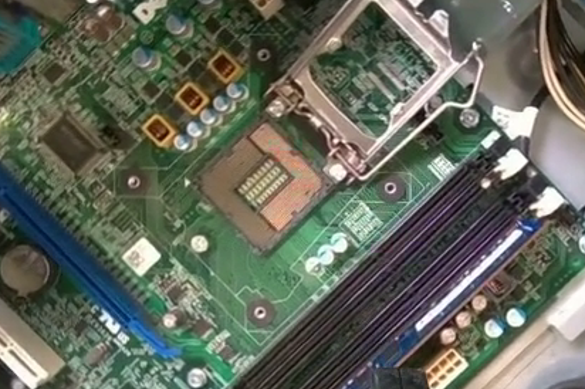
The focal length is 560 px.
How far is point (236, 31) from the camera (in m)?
0.23
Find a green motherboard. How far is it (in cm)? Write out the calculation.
Location: (127, 122)
Edge pixels: (21, 64), (301, 315)
Size in the image = sqrt((301 - 21)**2 + (315 - 64)**2) = 376 px
True size ~ 15.5 cm
Depth = focal length * true size / size in the image = 560 * 15.5 / 376 = 23.1 cm
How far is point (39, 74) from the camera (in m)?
0.23
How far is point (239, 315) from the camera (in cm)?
23.5
